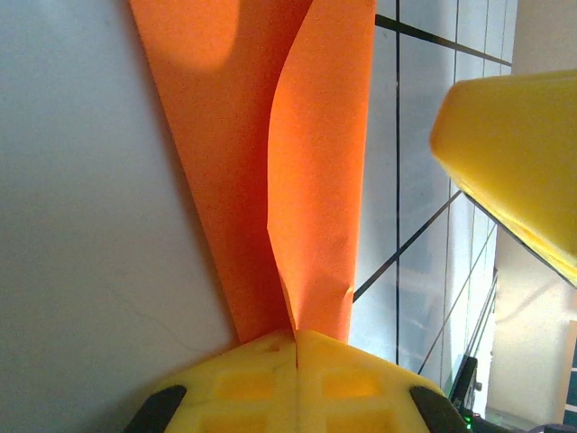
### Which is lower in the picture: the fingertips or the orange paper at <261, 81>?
the fingertips

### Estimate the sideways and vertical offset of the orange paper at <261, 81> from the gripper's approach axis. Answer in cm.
left 0.7 centimetres, up 6.4 centimetres

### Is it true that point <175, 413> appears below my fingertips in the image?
yep

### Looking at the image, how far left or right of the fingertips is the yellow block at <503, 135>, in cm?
right 3.9 centimetres

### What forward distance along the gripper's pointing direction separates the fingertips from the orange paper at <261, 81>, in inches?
0.6 inches

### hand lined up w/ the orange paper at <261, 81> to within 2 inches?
nope

